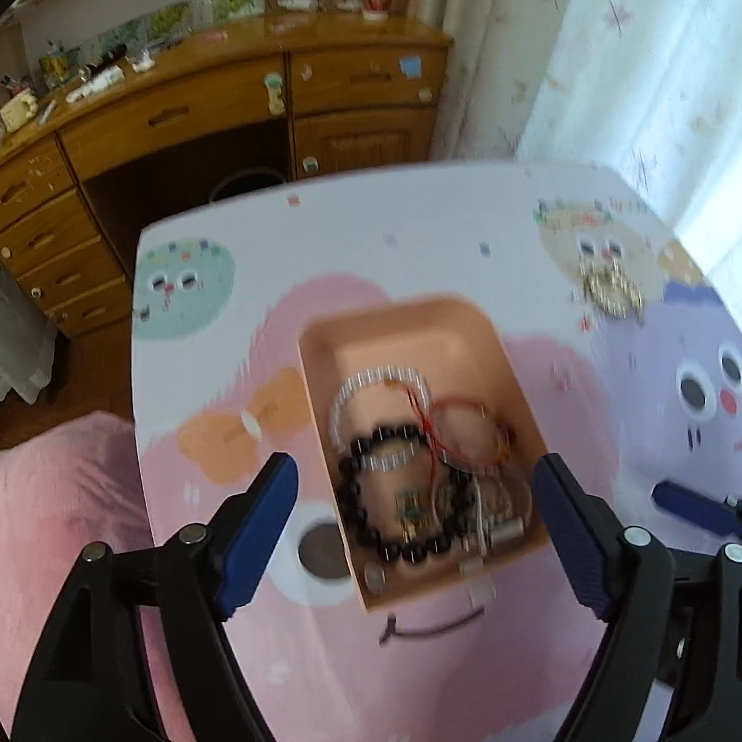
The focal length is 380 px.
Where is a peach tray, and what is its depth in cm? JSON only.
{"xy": [456, 323], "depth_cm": 27.5}
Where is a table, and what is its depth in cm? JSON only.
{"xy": [474, 650], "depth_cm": 18.9}
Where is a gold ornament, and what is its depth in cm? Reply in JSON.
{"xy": [612, 289], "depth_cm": 34.7}
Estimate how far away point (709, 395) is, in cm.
30.6
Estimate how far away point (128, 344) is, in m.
0.89
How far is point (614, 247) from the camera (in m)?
0.39
